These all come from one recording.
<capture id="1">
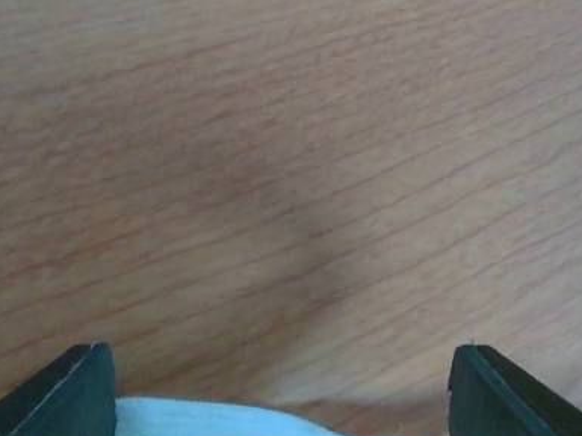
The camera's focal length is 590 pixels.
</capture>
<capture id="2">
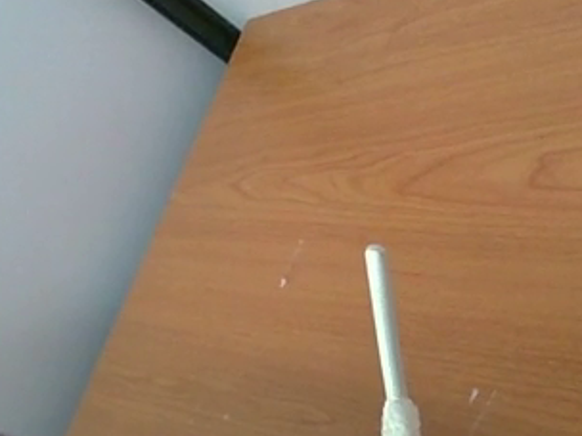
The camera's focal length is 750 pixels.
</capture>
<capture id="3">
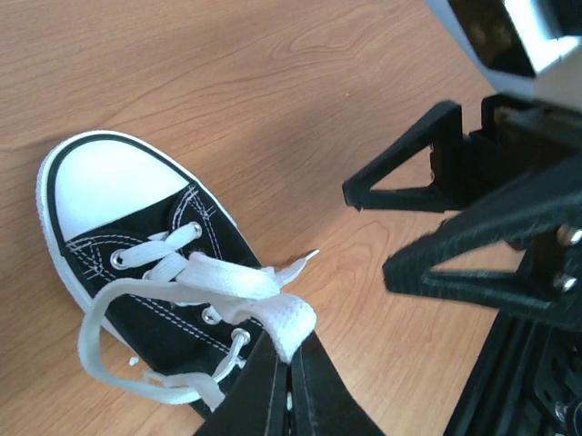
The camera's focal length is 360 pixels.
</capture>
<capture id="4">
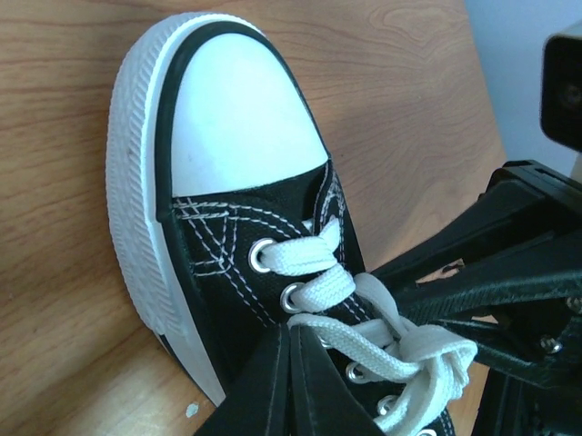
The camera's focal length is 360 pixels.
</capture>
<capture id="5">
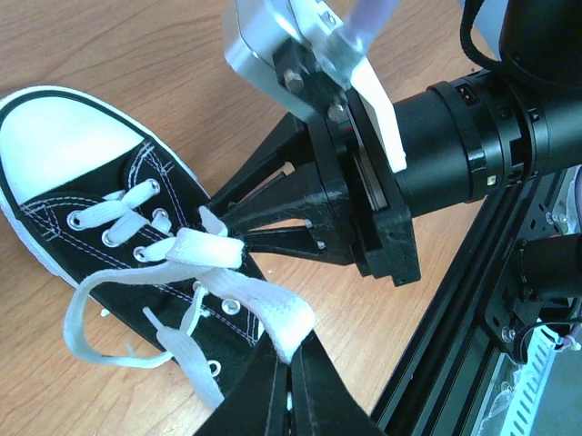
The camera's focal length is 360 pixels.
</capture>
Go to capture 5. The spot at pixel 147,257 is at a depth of 6.9 inches.
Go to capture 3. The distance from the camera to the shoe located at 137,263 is 6.5 inches.
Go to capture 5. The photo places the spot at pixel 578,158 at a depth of 5.9 inches.
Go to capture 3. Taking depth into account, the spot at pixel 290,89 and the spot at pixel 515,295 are 9.6 inches apart.
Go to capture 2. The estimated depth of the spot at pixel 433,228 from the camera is 19.0 inches.
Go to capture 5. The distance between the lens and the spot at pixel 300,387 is 2.6 inches.
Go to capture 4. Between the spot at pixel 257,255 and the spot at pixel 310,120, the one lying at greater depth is the spot at pixel 310,120.
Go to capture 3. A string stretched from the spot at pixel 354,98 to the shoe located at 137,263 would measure 10.6 inches.
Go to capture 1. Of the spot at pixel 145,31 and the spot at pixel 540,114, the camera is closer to the spot at pixel 145,31.
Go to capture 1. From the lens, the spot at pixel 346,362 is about 4.7 inches away.
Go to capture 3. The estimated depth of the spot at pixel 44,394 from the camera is 6.5 inches.
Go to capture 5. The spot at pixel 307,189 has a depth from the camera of 5.7 inches.
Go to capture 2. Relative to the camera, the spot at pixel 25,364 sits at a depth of 28.8 inches.
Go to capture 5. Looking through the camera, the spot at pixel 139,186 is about 7.3 inches away.
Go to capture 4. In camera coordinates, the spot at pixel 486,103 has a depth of 19.3 inches.
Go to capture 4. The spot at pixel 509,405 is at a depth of 13.1 inches.
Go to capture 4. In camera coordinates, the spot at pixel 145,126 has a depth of 3.4 inches.
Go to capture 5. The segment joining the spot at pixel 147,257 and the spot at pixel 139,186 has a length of 1.5 inches.
